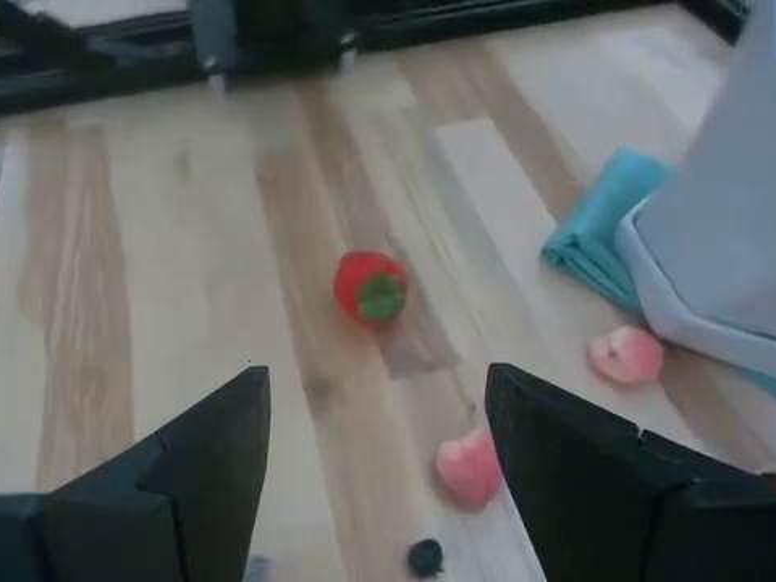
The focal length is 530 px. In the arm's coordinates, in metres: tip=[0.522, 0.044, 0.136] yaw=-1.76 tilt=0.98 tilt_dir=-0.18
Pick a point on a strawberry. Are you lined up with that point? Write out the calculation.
Strawberry: at (369, 288)
Where the gripper would land if lowered vertically: (362, 532)
Gap right in the image ≈ 0.006 m
Gap up in the image ≈ 0.106 m
Image right, in the arm's axes = (cos(yaw), sin(yaw)) = (cos(-1.76), sin(-1.76)) = (-0.188, -0.982)
Image up, in the arm's axes = (-sin(yaw), cos(yaw)) = (0.982, -0.188)
Move = gap right × image right + gap up × image up = 0.006 × (-0.188, -0.982) + 0.106 × (0.982, -0.188) = (0.103, -0.026) m
Goal = tip + move = (0.522, 0.044) + (0.103, -0.026) = (0.625, 0.018) m
Distance to move = √(0.103² + (-0.026)²) = 0.106 m
Lined up (within 0.02 m)? 0.106 ≥ 0.02, so no
